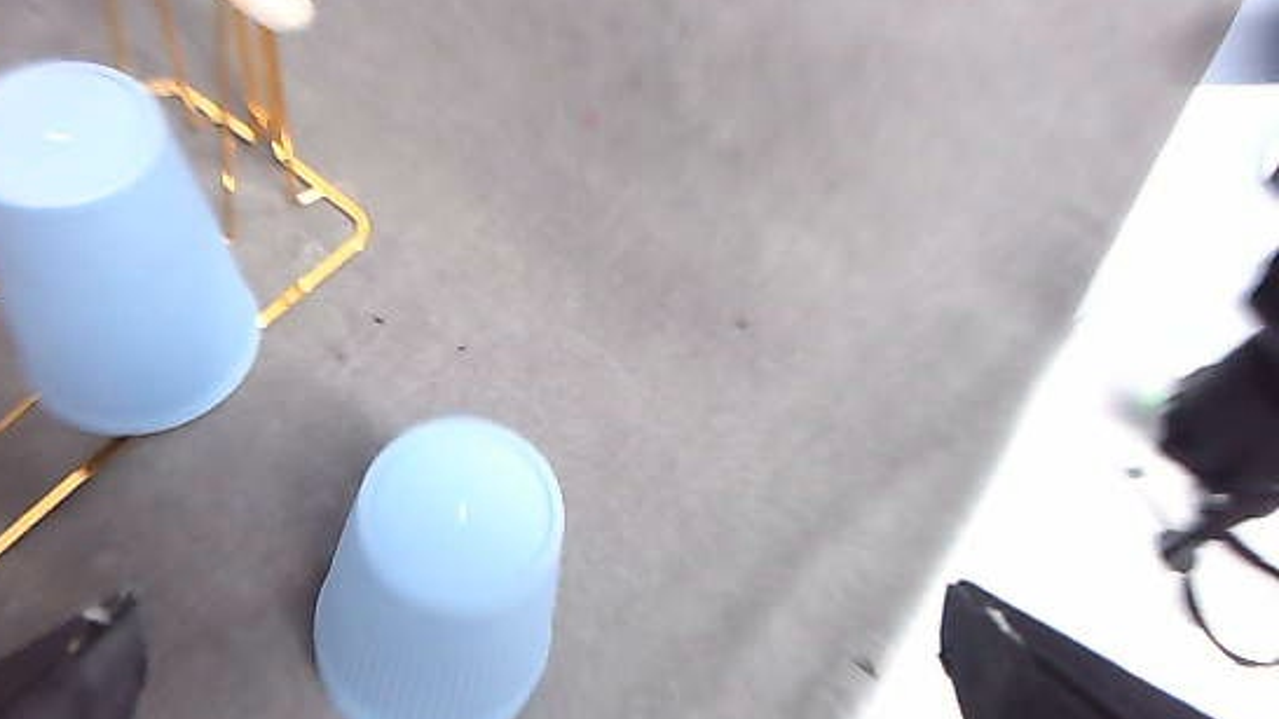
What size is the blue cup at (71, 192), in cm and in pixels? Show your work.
Real span ≈ 12.7 cm
Edge pixels: (12, 68), (180, 421)
Apparent span = √((180 - 12)² + (421 - 68)²) = 391 px
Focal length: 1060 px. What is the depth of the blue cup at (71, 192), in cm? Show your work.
Distance from the camera = focal length × real span / apparent span = 1060 × 12.7 / 391 = 34.4 cm
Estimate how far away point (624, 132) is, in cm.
54.4
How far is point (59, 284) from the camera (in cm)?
31.8
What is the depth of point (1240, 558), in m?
0.47
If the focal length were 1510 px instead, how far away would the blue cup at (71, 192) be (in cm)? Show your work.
Distance from the camera = focal length × real span / apparent span = 1510 × 12.7 / 391 = 49.0 cm
